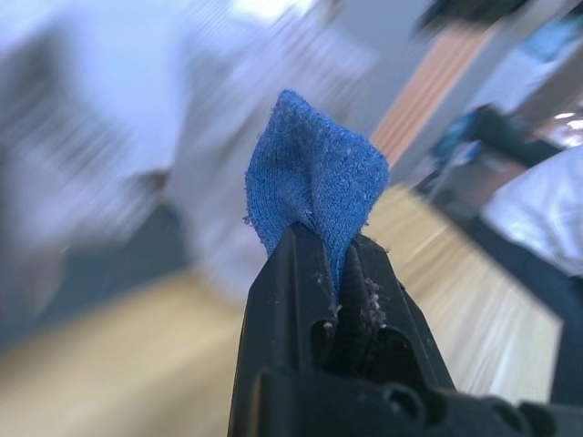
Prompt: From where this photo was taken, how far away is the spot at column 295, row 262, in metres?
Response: 0.069 m or so.

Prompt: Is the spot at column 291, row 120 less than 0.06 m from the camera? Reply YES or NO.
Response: NO.

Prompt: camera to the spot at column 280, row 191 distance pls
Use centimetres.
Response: Somewhere near 9.7 cm.

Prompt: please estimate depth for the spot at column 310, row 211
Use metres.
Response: 0.085 m or so.

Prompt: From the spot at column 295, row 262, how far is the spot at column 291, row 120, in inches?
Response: Straight line: 1.8 in.

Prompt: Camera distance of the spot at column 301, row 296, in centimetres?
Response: It's 6.3 cm away.

